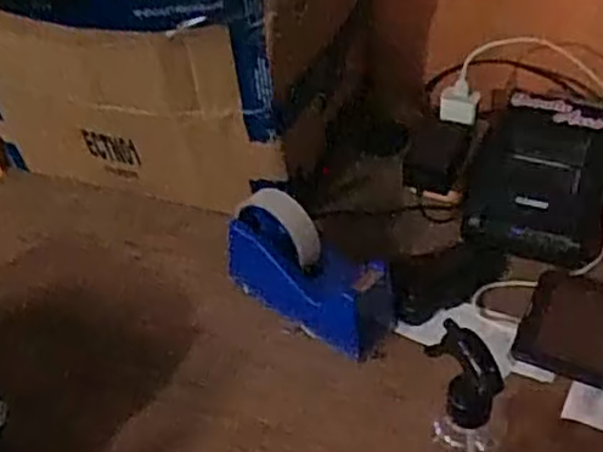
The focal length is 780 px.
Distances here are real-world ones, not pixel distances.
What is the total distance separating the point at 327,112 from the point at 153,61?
0.687 feet

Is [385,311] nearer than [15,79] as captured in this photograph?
Yes

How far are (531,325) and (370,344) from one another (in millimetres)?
142

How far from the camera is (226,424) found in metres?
0.640

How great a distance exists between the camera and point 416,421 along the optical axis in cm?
62.6

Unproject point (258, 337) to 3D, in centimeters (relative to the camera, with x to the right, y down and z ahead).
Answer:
(-3.8, 9.9, 69.8)

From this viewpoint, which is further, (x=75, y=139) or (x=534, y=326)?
(x=75, y=139)

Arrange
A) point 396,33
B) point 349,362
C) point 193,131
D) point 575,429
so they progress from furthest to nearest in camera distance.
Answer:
point 396,33 → point 193,131 → point 349,362 → point 575,429

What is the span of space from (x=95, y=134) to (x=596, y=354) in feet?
1.708

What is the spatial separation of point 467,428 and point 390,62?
1.838ft

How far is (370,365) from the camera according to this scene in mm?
674

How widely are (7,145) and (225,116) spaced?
32.7cm

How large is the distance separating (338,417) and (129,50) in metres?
0.363

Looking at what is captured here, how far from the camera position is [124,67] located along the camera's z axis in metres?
0.700

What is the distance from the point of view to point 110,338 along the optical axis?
720mm

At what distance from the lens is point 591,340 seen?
677mm

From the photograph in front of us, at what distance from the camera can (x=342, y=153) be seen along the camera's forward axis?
0.835 meters

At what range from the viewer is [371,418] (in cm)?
64.0

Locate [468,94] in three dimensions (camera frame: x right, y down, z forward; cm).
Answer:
(17.3, -13.6, 80.7)

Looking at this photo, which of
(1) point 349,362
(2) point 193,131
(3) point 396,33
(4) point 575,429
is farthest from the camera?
(3) point 396,33

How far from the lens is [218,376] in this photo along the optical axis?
66.8cm

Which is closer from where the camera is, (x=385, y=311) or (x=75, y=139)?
(x=385, y=311)

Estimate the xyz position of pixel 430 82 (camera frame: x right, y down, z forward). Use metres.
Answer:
(0.159, -0.177, 0.958)
